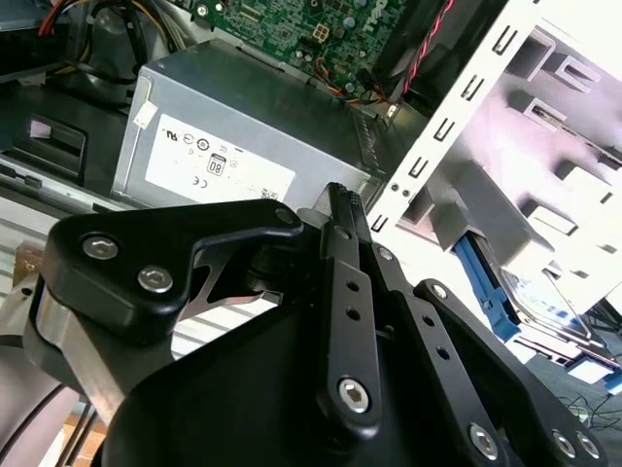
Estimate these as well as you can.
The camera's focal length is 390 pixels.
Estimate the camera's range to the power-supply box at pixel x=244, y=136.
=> Its depth is about 206 millimeters.
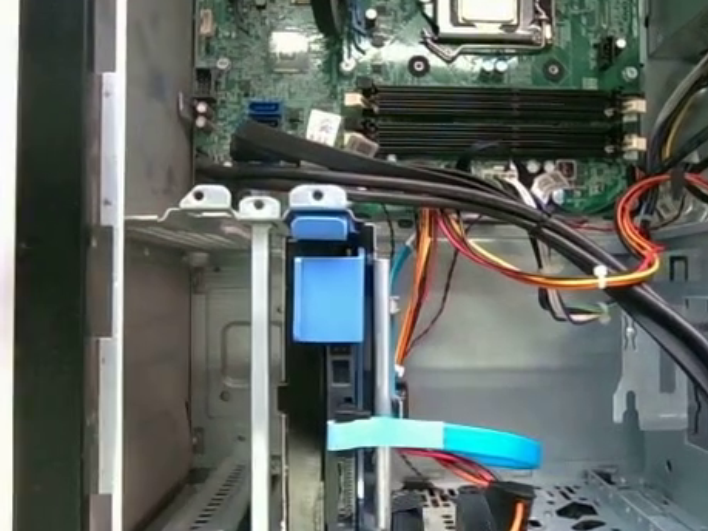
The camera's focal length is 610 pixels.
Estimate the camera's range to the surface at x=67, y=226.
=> Its depth is about 174 millimeters.
